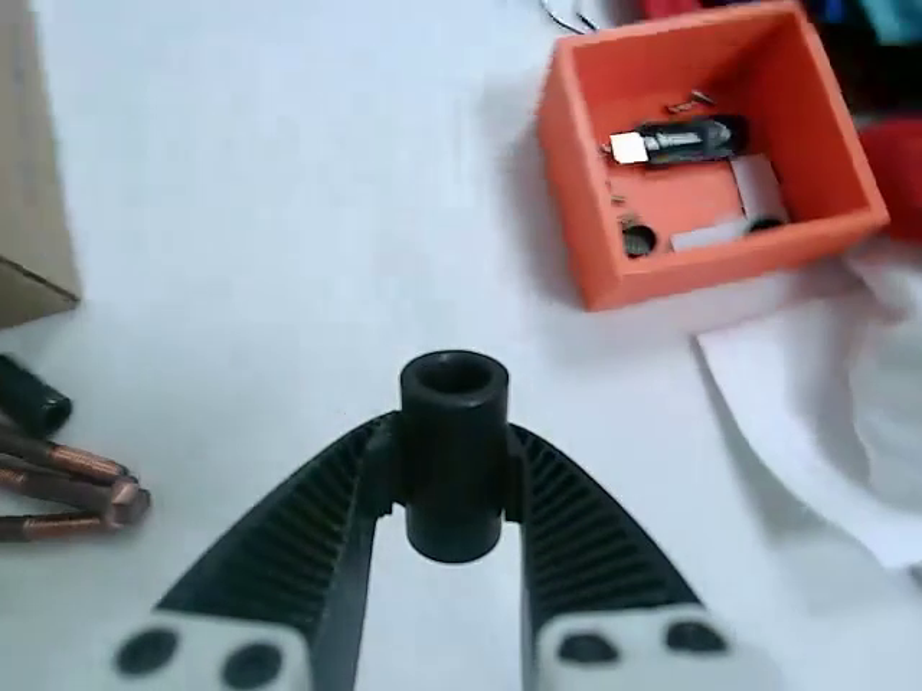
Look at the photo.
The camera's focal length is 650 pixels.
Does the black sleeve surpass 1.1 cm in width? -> yes
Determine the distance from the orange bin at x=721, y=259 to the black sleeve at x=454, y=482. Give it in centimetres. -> 15.2 cm
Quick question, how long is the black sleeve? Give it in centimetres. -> 4.3 cm
